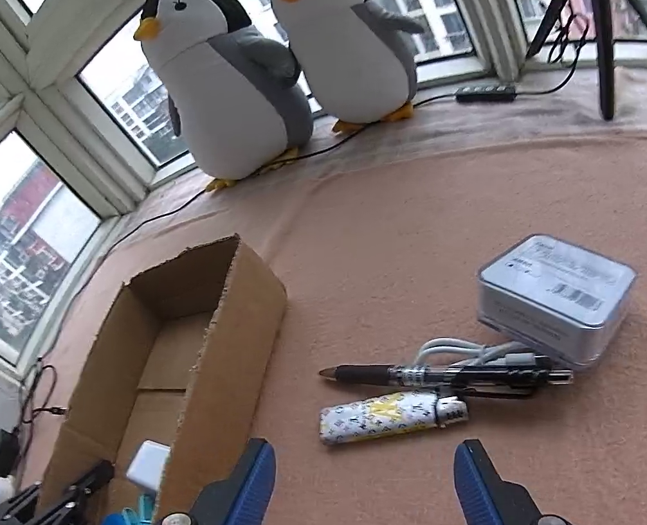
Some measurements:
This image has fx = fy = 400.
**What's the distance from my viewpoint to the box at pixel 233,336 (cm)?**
23.6 centimeters

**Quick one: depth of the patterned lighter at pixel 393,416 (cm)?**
18.9 centimeters

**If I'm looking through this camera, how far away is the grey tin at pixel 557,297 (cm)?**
15.2 centimeters

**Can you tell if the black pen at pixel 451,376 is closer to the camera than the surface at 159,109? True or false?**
true

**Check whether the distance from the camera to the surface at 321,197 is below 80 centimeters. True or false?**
true

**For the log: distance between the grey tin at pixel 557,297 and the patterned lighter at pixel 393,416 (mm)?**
101 millimeters

